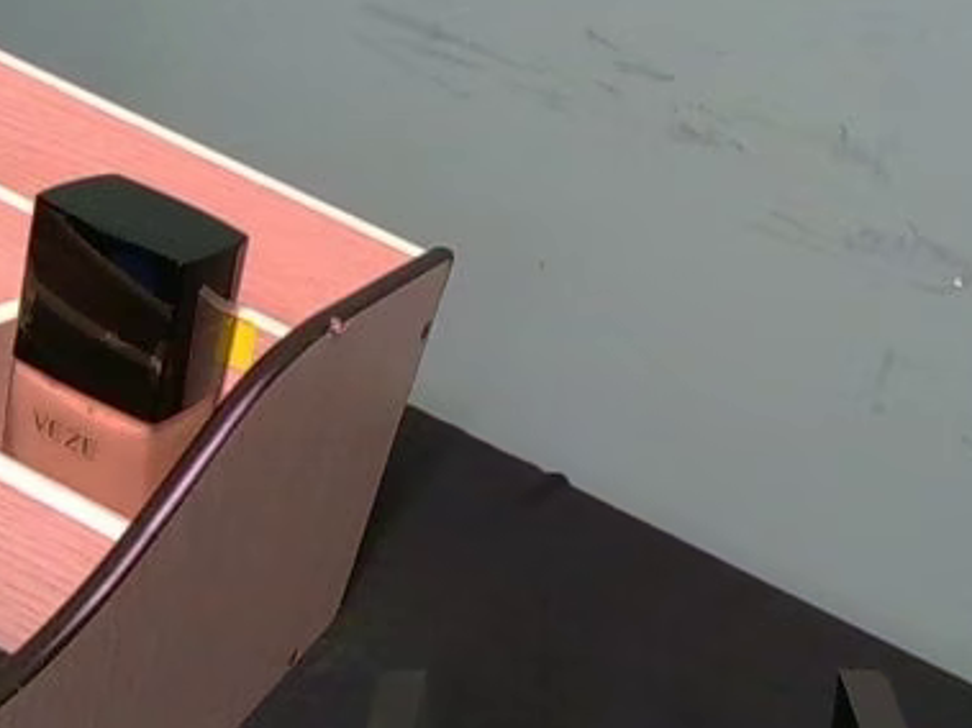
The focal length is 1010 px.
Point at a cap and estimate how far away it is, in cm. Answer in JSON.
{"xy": [134, 270], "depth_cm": 20.5}
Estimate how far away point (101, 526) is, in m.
0.19
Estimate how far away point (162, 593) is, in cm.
19.8
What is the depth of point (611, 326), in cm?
44.9
